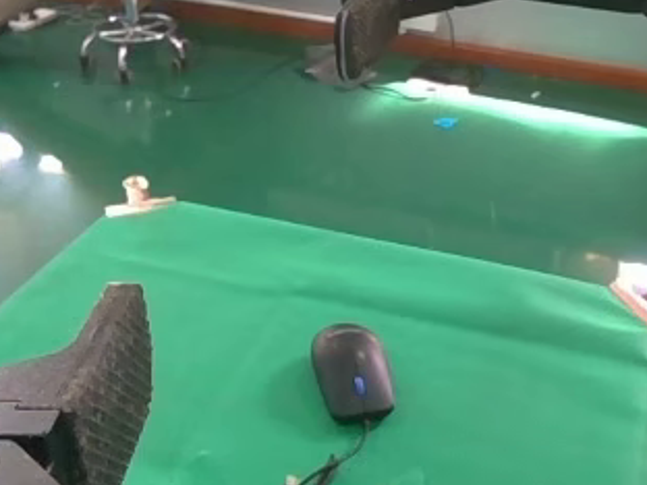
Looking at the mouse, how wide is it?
2.3 inches.

